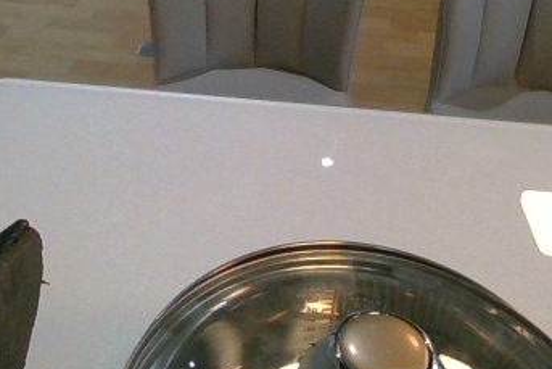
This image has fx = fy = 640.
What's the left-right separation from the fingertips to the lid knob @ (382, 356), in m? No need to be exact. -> Best guess: 0.05 m right.
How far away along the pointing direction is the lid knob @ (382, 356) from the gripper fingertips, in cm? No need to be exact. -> 10 cm along the approach axis.
